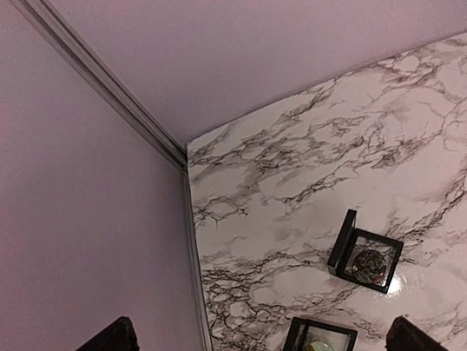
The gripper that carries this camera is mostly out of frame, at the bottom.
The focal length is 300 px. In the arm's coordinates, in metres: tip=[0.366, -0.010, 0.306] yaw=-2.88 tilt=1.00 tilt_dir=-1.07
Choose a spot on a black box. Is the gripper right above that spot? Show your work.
Black box: pixel (318, 347)
Where the gripper would land: (341, 337)
Offset right in the picture: about -0.028 m
Offset up in the picture: about -0.010 m
Picture right, in the arm's axes = (cos(yaw), sin(yaw)) = (cos(-2.88), sin(-2.88)) = (-0.966, -0.259)
Picture up, in the arm's axes = (-sin(yaw), cos(yaw)) = (0.259, -0.966)
Move = offset right * picture right + offset up * picture up = -0.028 * (-0.966, -0.259) + (-0.010) * (0.259, -0.966) = (0.024, 0.017) m
Goal = tip + move = (0.366, -0.010) + (0.024, 0.017) = (0.390, 0.007) m
Length of the move = sqrt(0.024^2 + 0.017^2) = 0.029 m
Lined up (within 0.02 m)? 0.029 >= 0.02, so no
